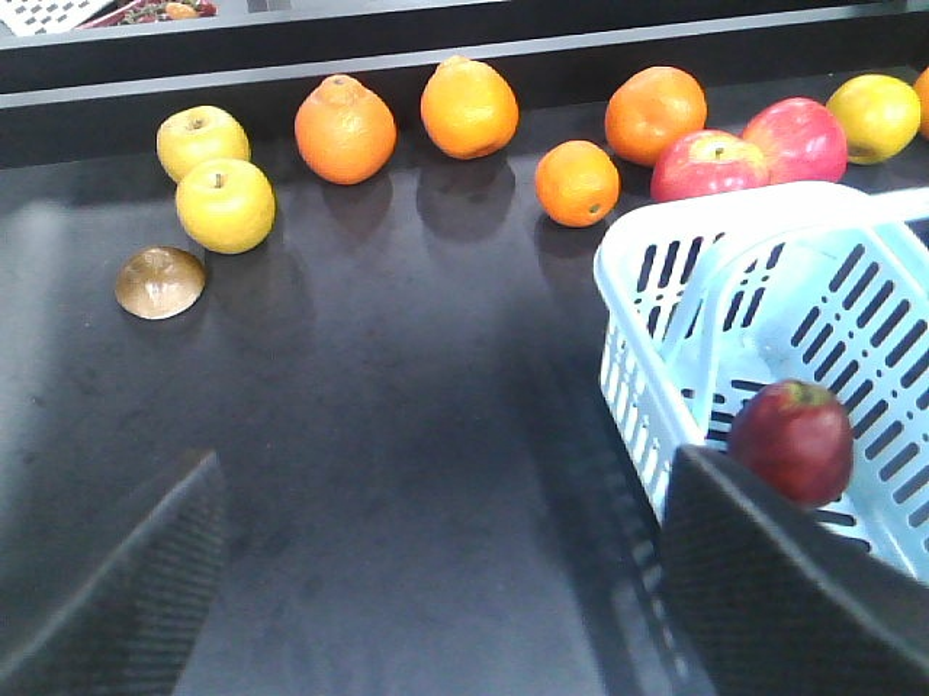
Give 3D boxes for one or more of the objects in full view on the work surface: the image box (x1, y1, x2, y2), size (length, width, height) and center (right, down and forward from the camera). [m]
1. brown mushroom: [115, 246, 206, 319], [0.067, 0.053, 0.028], [-0.250, -0.051, 0.589] m
2. yellow apple: [176, 158, 276, 254], [0.077, 0.061, 0.065], [-0.202, -0.113, 0.612] m

